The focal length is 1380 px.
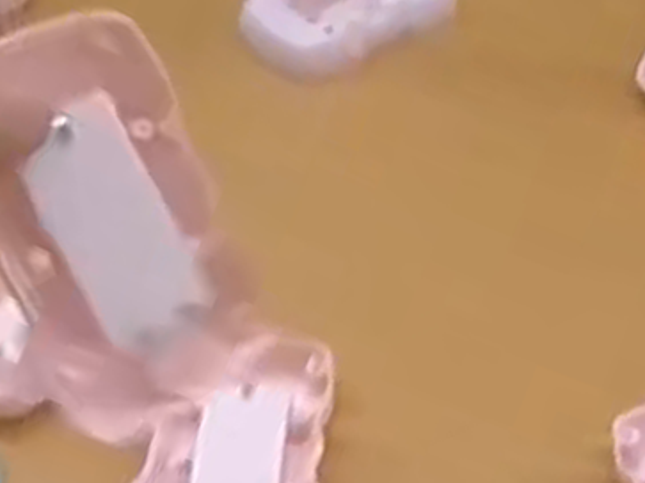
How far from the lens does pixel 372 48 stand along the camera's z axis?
567 mm

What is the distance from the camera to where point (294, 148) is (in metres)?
0.532

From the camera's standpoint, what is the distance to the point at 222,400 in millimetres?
423

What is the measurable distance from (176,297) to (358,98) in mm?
241

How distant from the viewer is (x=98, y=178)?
1.031ft

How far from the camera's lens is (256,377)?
16.93 inches

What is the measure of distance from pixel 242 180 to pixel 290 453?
137 mm

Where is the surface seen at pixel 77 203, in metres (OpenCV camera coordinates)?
(-0.052, -0.008, 0.311)

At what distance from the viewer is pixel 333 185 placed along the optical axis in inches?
20.56

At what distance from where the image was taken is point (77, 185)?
311 millimetres

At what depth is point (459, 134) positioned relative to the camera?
1.779 feet

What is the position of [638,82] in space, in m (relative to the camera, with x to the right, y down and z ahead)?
(0.125, -0.064, 0.539)

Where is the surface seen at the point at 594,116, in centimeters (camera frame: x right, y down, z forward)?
(10.7, -5.0, 53.7)

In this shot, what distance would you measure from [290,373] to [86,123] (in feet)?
0.476

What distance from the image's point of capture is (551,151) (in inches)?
20.93
